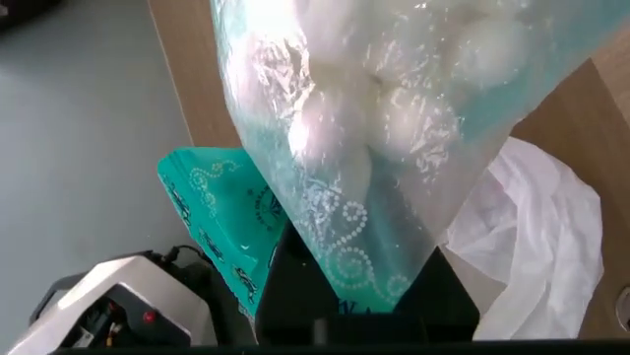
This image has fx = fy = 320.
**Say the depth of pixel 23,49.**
117.7 cm

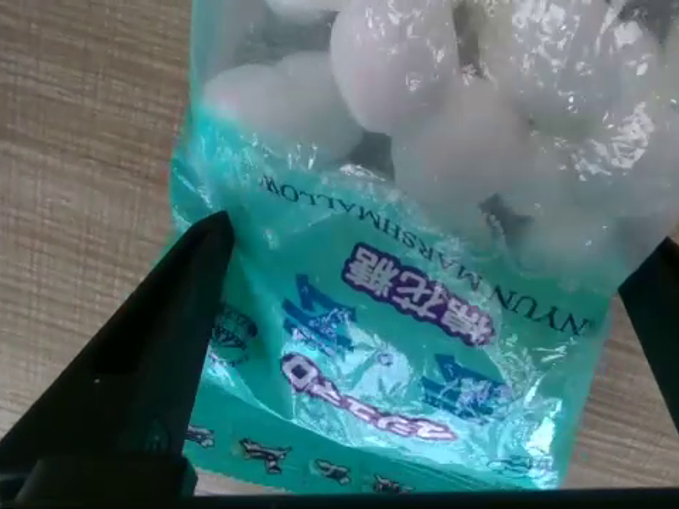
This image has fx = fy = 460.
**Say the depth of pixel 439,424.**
11.1 cm

